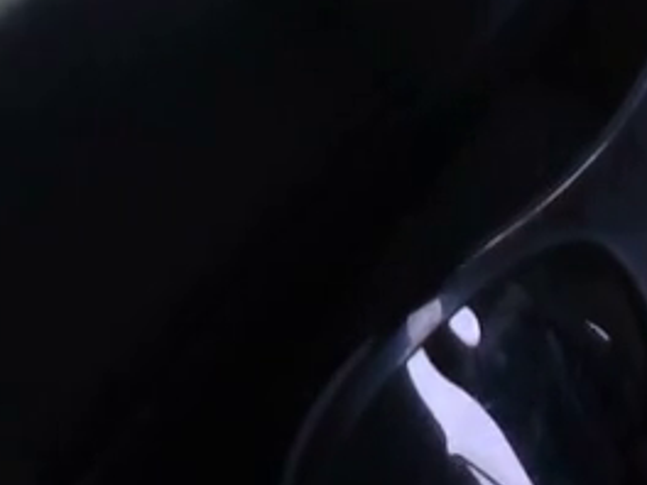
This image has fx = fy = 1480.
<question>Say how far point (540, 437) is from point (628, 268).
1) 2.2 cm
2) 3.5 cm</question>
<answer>1)</answer>
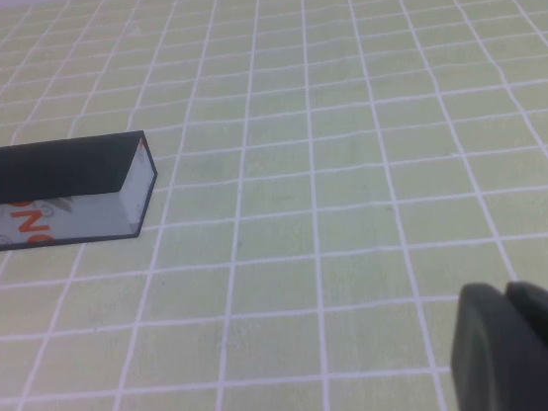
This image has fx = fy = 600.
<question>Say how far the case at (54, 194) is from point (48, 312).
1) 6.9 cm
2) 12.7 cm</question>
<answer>1)</answer>
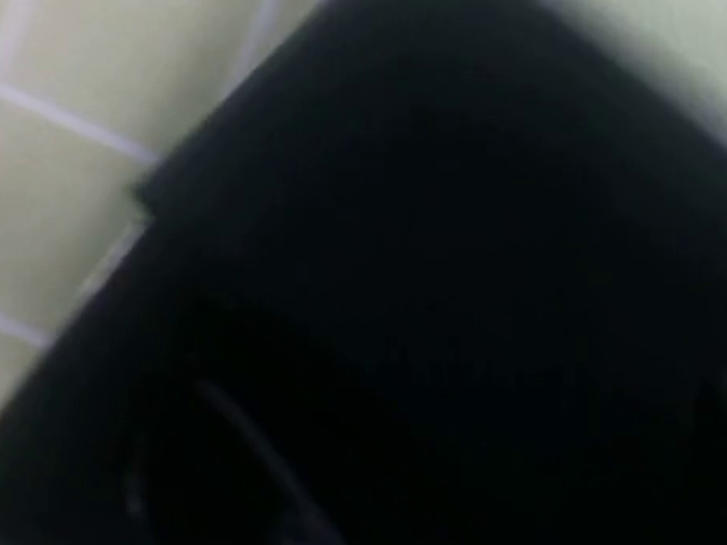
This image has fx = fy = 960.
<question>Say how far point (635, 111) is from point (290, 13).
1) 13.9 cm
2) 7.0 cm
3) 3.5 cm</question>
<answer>2)</answer>
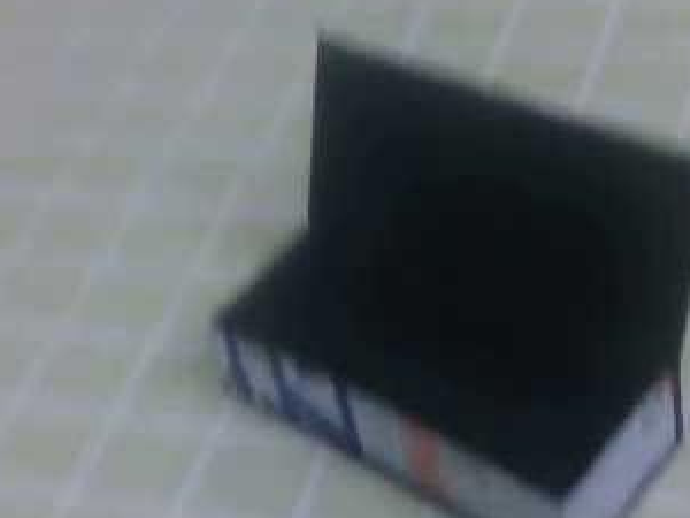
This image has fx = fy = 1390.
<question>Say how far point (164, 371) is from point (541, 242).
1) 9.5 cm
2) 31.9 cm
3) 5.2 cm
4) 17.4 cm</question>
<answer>4)</answer>
